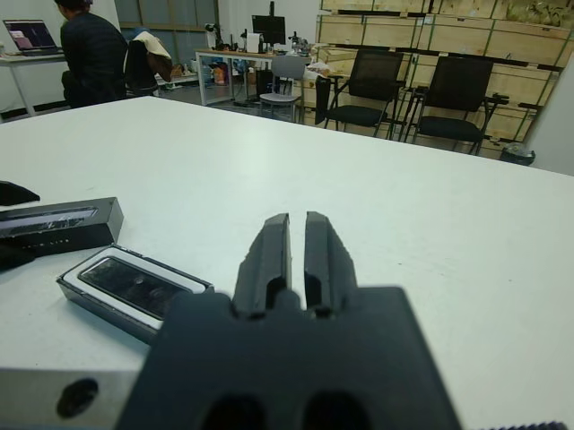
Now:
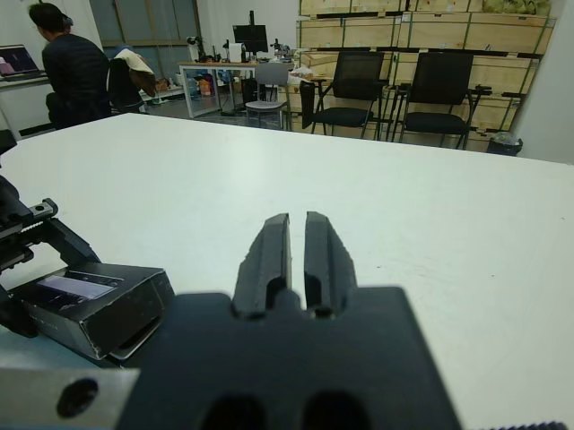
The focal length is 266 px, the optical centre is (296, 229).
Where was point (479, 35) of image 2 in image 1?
[501, 43]
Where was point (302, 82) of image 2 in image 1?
[318, 78]
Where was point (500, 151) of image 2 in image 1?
[513, 161]
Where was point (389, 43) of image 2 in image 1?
[409, 44]
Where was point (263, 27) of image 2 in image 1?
[282, 19]
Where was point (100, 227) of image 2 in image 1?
[126, 206]
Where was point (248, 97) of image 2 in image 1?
[262, 88]
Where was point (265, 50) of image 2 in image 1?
[283, 42]
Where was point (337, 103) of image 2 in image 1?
[352, 101]
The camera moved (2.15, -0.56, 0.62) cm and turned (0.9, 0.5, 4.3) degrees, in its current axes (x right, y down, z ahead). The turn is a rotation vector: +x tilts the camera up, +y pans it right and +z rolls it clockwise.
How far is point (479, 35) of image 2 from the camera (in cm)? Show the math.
Match in image 1: (501, 43)
Lens distortion: too large to triangulate
Depth ≈ 210.6 cm
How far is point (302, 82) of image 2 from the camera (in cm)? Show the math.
Match in image 1: (318, 78)
Lens distortion: small
Without the rotation = (318, 78) rotated by (-0.9, -0.5, -4.3) degrees = (304, 82)
Parallax in x = 304 − 302 = 2 px, too small to triangulate
Depth ≈ 237.6 cm
